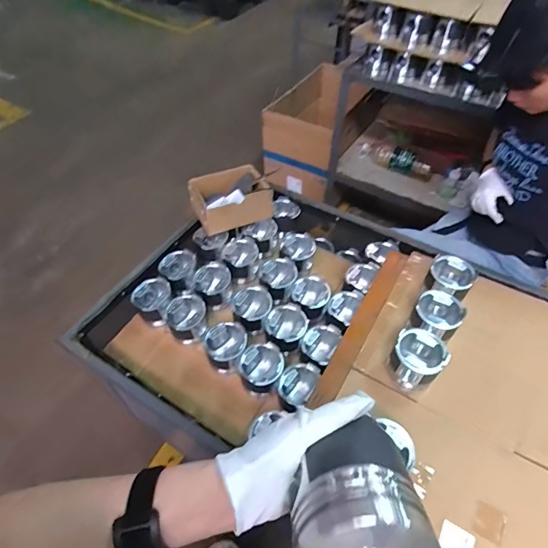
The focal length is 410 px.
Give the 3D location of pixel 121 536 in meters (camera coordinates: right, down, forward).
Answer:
(-0.117, 0.201, 0.311)

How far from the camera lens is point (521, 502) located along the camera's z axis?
2.320 feet

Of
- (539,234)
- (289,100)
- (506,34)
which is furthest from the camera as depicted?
(289,100)

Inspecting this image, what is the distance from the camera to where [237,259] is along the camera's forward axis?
3.687 feet

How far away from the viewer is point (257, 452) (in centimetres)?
32.6

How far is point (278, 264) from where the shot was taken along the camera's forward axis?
1076 mm

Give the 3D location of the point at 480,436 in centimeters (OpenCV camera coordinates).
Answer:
(40.2, 31.5, 78.8)

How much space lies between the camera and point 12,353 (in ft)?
5.53

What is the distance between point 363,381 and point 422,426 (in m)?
0.14

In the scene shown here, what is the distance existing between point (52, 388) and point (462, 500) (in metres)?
1.68

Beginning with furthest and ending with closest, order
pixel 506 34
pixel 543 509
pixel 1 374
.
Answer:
pixel 1 374, pixel 506 34, pixel 543 509

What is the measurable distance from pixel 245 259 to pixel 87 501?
80.1cm

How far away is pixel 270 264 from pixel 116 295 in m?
0.40

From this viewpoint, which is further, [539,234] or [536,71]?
[539,234]

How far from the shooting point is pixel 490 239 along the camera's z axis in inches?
44.10

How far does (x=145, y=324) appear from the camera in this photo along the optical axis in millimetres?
1044

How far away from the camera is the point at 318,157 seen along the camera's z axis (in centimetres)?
203.0

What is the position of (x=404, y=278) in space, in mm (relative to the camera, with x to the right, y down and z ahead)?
(335, 10, 1037)

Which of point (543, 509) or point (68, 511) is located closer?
point (68, 511)

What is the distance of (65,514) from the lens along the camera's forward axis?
1.052 feet

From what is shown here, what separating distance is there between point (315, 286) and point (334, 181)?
93.9 centimetres

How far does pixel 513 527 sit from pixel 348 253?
0.78 metres

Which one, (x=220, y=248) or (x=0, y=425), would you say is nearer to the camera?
(x=220, y=248)
